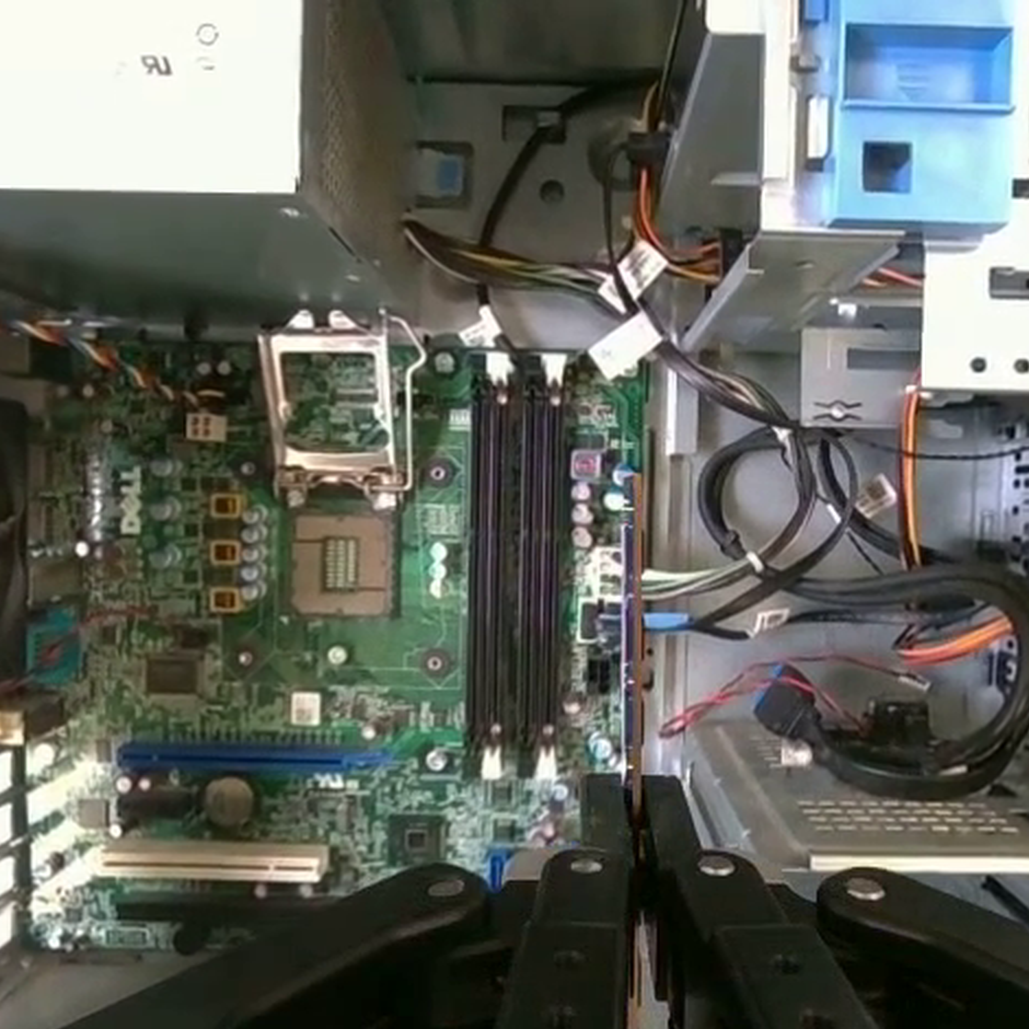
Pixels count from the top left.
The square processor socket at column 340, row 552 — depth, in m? approximately 0.341 meters
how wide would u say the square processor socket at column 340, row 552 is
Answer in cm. approximately 4.1 centimeters
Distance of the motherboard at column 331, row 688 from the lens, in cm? approximately 34.4 centimeters
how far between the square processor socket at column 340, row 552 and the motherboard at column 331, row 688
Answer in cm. approximately 5.4 centimeters
